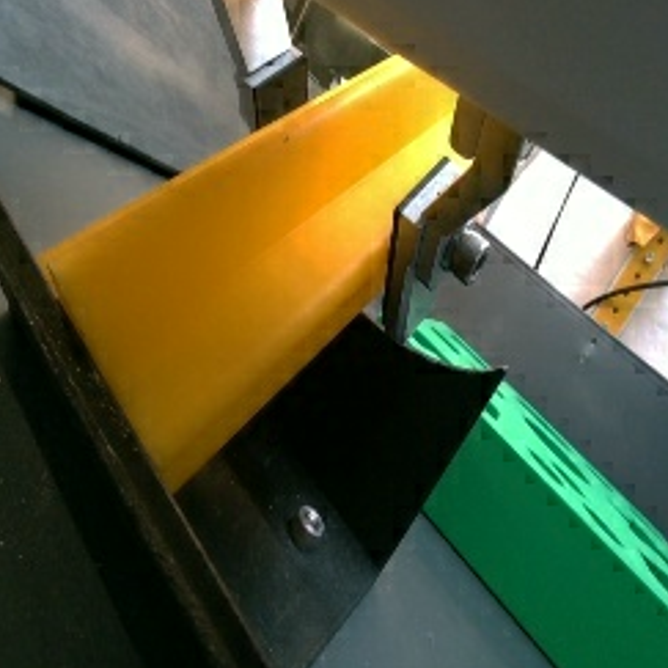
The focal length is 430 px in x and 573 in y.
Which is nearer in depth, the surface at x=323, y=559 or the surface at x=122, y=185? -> the surface at x=323, y=559
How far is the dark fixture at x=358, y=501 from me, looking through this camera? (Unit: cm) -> 15.5 cm
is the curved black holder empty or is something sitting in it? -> Its near end looks empty, with a screw head showing on its floor.
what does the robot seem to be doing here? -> Possibly gripping or placing the yellow part
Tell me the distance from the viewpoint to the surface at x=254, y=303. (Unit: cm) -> 10.2 cm
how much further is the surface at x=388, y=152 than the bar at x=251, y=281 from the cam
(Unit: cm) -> 3.3 cm
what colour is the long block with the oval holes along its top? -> It's green.
